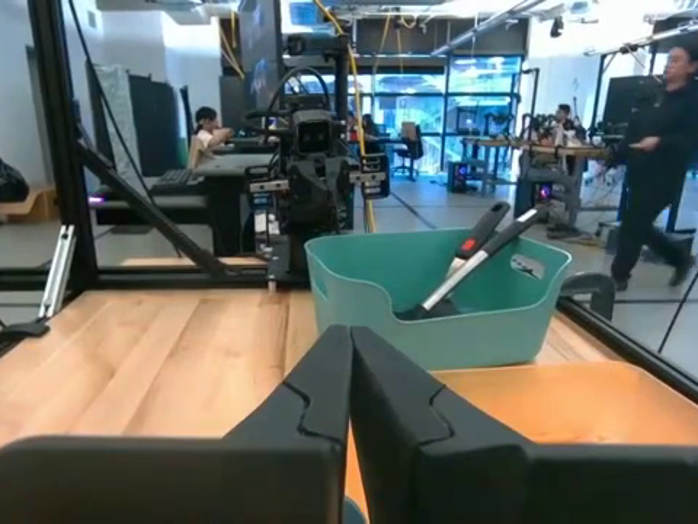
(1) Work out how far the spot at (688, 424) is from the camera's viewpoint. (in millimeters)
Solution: 355
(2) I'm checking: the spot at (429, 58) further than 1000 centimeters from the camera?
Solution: No.
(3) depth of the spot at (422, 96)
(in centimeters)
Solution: 528.9
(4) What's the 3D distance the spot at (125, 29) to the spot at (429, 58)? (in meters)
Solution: 3.213
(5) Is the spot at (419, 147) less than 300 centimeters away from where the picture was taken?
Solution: No.
